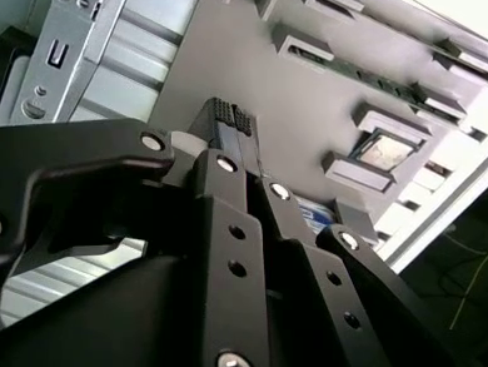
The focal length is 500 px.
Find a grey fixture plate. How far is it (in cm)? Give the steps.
Pixel: (302, 105)
Opposite edges: (191, 22), (441, 139)
Span in the image = √((441 − 191)² + (139 − 22)²) = 276 px
Physical span ≈ 21.4 cm
Depth = focal length × physical span / span in the image = 500 × 21.4 / 276 = 38.8 cm
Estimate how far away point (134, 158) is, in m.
0.11
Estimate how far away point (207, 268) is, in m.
0.08
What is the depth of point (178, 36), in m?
0.36
